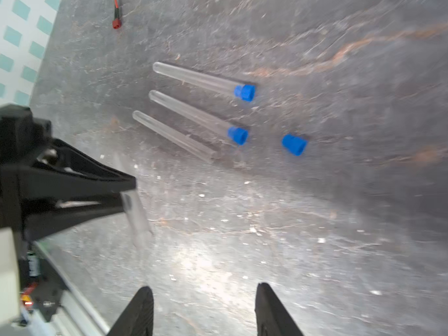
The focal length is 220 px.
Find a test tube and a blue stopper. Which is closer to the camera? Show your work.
Test tube: at (227, 87), depth ≈ 26.8 cm
Blue stopper: at (292, 143), depth ≈ 21.9 cm
Comparison: 21.9 < 26.8
Closer: blue stopper
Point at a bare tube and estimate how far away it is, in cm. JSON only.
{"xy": [170, 133], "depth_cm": 30.0}
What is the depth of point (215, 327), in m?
0.242
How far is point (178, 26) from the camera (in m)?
0.317
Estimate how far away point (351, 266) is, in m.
0.192
